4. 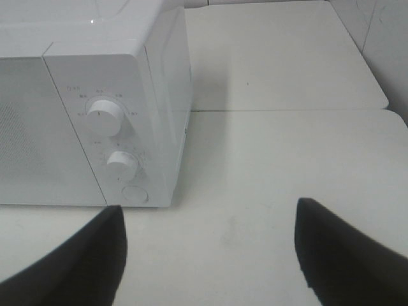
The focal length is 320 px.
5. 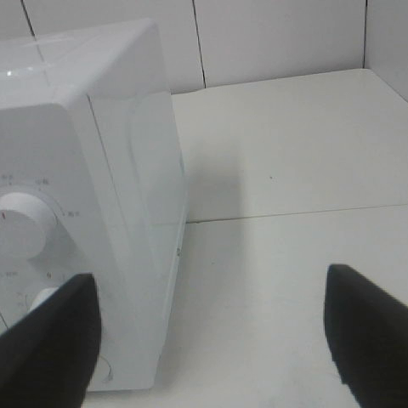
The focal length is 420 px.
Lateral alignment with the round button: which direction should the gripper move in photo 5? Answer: left
